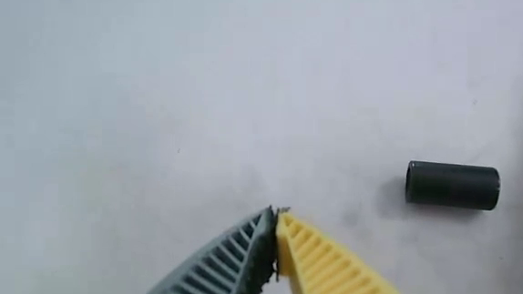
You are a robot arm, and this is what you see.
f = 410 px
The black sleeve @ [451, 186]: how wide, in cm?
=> 1.7 cm
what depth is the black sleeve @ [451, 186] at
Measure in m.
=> 0.162 m
